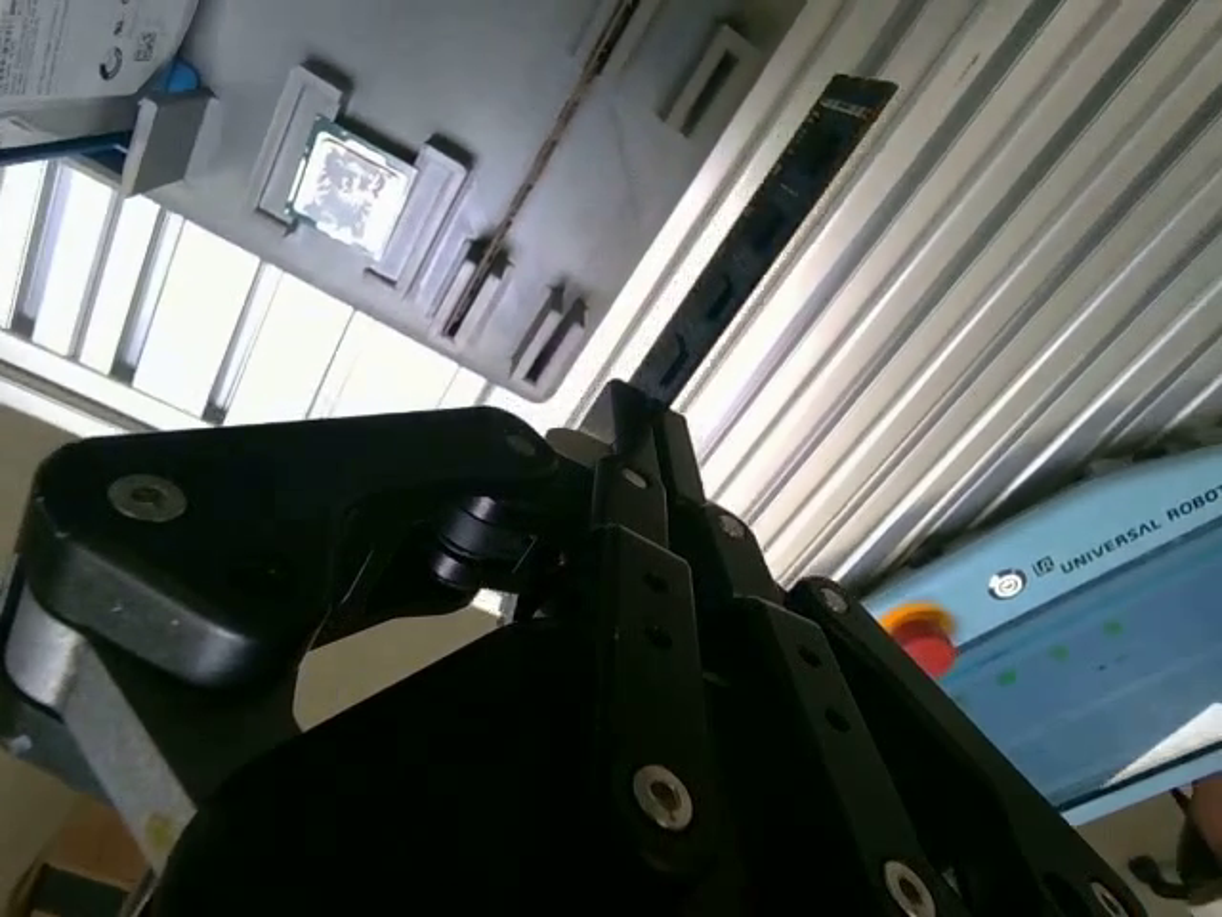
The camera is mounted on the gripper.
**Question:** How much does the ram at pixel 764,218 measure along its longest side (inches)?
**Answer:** 2.8 inches.

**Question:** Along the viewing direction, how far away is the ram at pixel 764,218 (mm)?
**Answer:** 148 millimetres.

